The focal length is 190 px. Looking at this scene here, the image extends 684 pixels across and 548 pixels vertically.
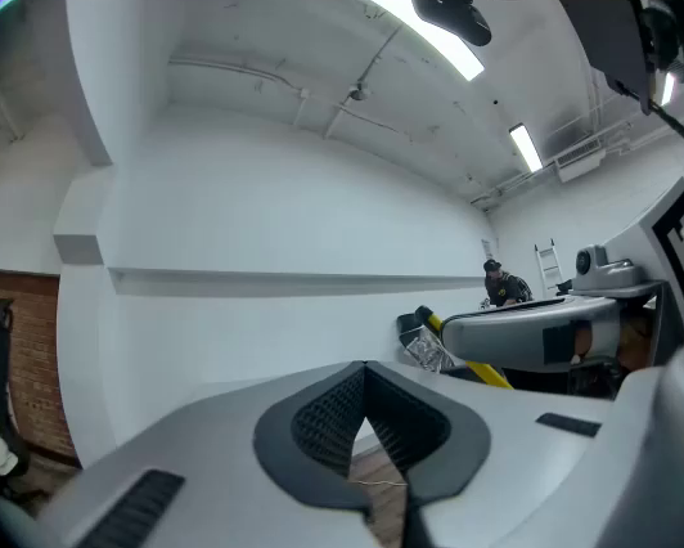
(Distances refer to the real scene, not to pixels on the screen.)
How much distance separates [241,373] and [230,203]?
3.746 feet

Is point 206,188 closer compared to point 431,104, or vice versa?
point 206,188

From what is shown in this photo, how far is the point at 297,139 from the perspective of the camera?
162.9 cm

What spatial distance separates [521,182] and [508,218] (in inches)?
30.74

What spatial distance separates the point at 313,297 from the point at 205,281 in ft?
2.549

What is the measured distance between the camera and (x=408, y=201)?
2154mm

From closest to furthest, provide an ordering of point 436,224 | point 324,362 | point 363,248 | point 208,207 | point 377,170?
1. point 208,207
2. point 324,362
3. point 363,248
4. point 377,170
5. point 436,224

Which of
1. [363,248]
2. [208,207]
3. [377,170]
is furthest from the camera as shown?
[377,170]

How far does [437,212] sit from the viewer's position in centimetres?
241.3

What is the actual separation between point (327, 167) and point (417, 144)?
121.9 centimetres

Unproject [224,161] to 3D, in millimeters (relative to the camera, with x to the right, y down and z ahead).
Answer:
(-920, -853, 1260)

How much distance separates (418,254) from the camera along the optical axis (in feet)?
6.524

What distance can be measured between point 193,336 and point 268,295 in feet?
1.851

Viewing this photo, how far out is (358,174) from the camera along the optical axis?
187.8 cm

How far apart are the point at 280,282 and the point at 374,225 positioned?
0.999m

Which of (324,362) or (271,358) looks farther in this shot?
(324,362)

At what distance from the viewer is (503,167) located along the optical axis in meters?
2.236

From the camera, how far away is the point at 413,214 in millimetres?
2140

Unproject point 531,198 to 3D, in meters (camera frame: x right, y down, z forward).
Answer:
(3.518, -1.423, 2.500)

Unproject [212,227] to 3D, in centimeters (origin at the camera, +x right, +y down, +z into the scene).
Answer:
(-85.0, -30.1, 114.2)

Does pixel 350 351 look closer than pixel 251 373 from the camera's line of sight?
No

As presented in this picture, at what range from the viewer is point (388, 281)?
1.897 meters

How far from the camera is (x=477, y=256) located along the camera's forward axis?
2680 mm
